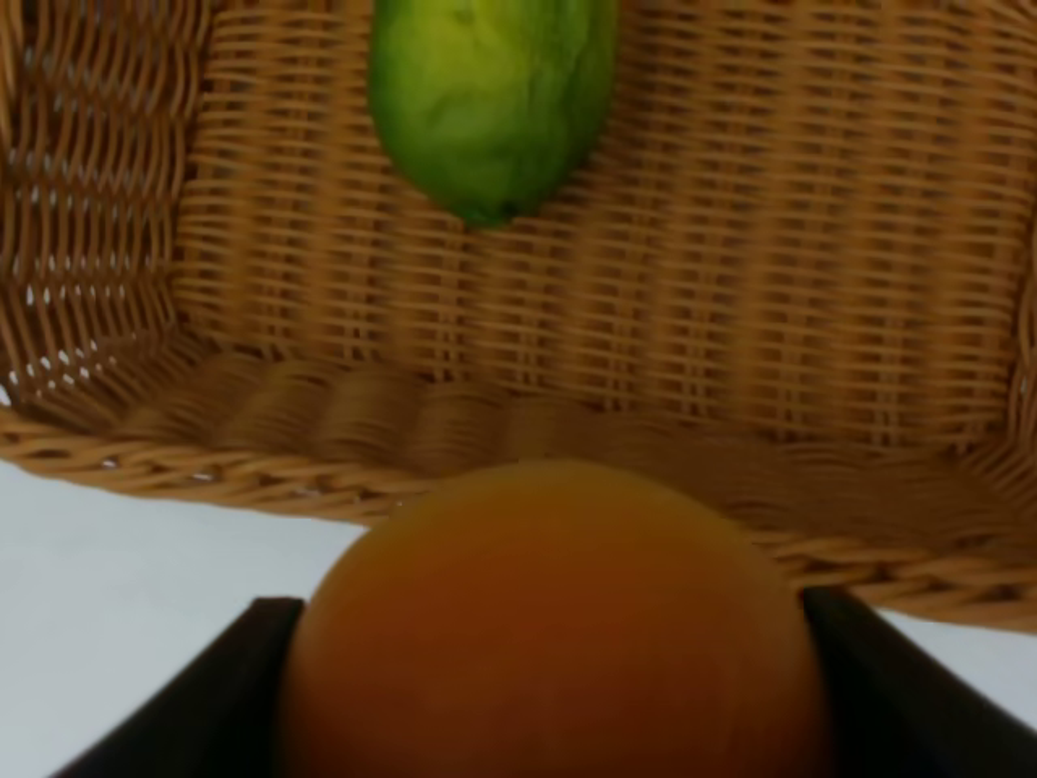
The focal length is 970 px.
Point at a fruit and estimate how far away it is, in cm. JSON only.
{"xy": [563, 619], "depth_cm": 9.0}
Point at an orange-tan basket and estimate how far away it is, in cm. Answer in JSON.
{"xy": [768, 312], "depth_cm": 27.5}
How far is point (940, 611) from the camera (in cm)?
21.7
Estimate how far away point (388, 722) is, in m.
0.088
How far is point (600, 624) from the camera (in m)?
0.090
